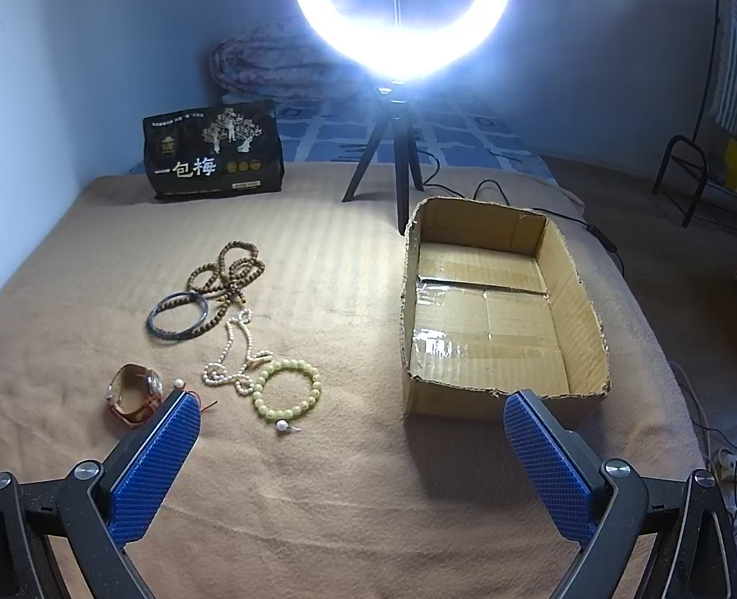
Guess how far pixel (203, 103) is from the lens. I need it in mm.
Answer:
Somewhere near 1027 millimeters.
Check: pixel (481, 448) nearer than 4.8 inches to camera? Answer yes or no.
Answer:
no
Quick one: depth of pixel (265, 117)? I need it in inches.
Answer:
That's 19.4 inches.
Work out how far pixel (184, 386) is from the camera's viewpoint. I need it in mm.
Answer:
295 millimeters from the camera.
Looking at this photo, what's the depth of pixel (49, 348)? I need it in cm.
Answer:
That's 30.7 centimeters.
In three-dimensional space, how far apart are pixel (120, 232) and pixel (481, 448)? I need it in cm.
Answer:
About 57.9 centimeters apart.
